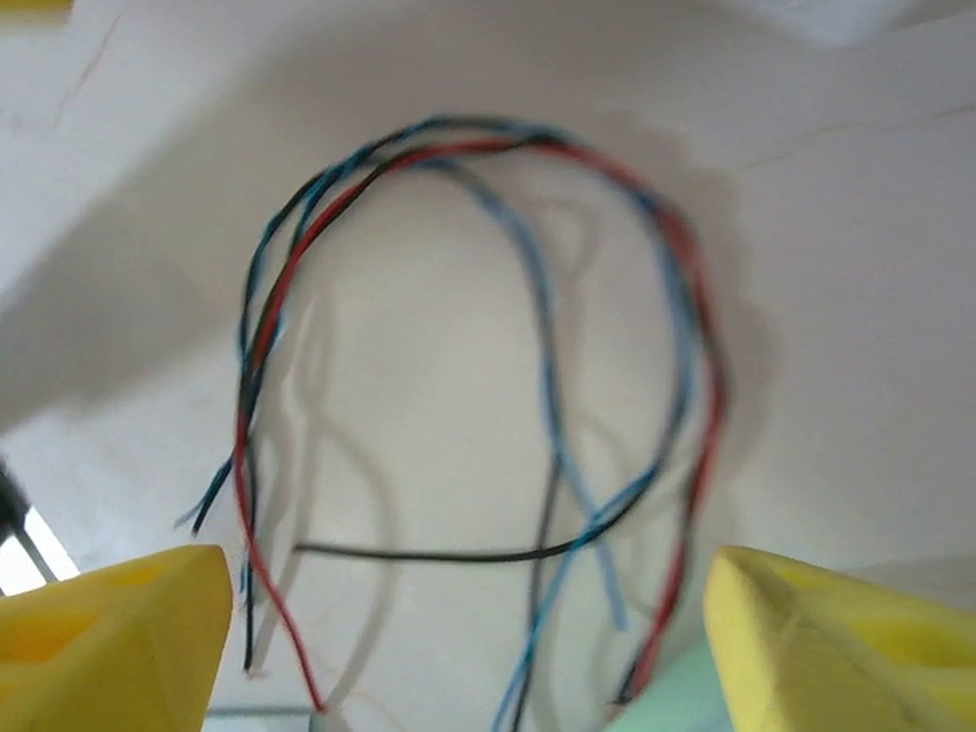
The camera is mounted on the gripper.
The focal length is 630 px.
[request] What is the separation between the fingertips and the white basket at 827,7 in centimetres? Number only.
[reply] 26.4
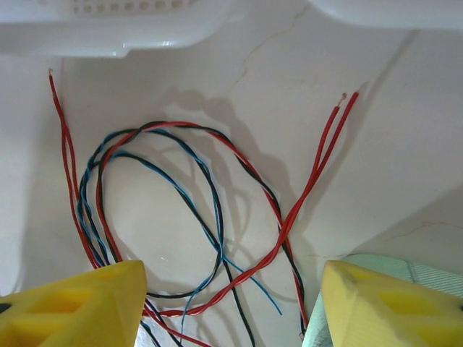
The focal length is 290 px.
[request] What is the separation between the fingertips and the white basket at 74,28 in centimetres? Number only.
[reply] 13.5
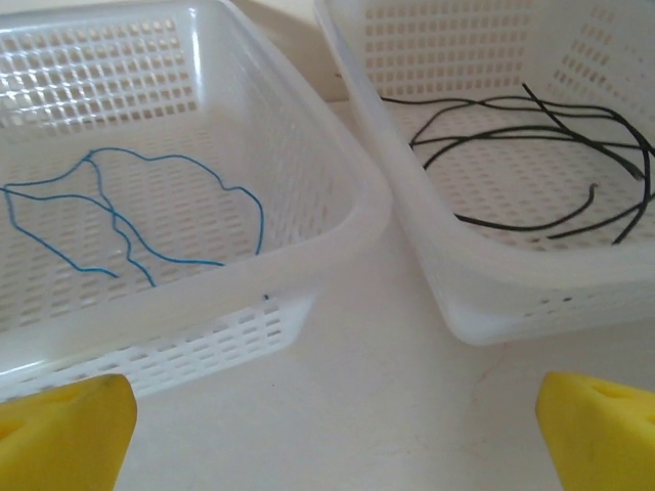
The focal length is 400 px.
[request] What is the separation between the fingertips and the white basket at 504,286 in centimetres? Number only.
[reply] 6.7
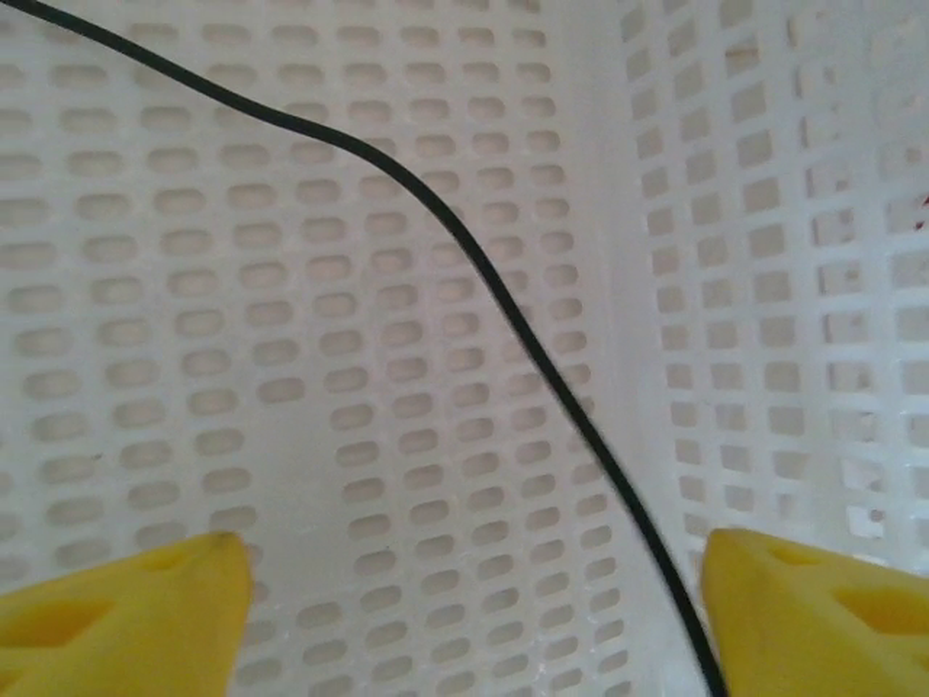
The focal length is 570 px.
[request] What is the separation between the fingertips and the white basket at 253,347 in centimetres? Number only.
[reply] 7.4
